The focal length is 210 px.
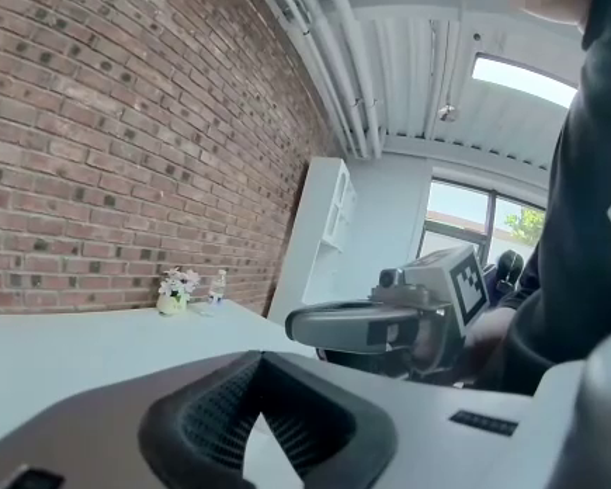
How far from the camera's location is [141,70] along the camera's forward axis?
457 mm

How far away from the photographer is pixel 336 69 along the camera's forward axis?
1384mm

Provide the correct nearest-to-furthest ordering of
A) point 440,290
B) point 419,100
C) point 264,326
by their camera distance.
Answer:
point 440,290
point 264,326
point 419,100

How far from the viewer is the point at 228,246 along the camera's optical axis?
1.12m

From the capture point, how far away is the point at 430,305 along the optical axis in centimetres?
16.8

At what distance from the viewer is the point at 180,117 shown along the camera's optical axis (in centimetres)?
65.7

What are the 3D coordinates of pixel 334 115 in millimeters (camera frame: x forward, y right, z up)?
(2022, 339, 1307)

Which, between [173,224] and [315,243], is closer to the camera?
[173,224]

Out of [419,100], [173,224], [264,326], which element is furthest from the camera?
[419,100]

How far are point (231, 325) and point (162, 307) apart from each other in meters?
0.31

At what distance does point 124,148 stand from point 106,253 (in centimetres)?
36.4

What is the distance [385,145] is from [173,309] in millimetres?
3067

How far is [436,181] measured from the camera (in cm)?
285.6

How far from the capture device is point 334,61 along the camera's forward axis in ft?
4.27

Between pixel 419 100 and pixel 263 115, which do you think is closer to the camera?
pixel 263 115

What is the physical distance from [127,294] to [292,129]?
1.46 metres

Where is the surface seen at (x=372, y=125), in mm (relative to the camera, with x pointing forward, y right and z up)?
(2023, 717, 1193)

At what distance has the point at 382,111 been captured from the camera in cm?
232.3

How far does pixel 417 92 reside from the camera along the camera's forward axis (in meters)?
1.84

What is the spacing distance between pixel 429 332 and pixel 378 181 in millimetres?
2917

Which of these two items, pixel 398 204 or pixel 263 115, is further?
pixel 398 204

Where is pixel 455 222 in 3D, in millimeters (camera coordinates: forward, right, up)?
(2735, 2079, 299)

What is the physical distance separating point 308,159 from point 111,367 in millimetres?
1873
